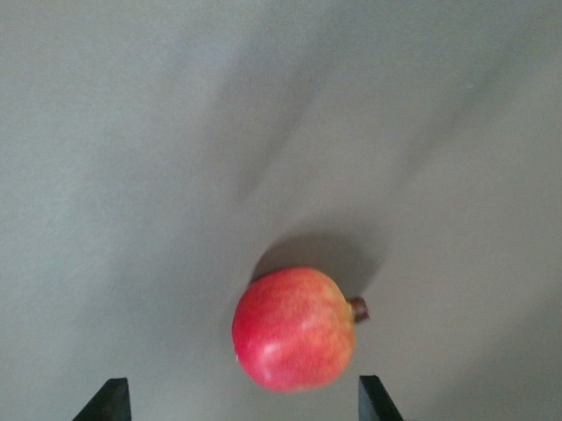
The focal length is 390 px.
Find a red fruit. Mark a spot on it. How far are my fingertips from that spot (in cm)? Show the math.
Where the fingertips would meet: pixel (244, 383), depth ≈ 16.4 cm
Red fruit: pixel (293, 323), depth ≈ 21.4 cm
Forward = object depth - fingertip depth = 21.4 - 16.4 = 5.0 cm
Right of the fingertips ≈ 2.3 cm
Down from the fingertips ≈ -1.5 cm
Distance = √(forward² + right² + down²) = √(5.0² + 2.3² + (-1.5)²) = 5.7 cm
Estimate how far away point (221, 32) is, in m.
0.200
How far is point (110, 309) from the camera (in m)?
0.270
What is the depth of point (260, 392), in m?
0.317
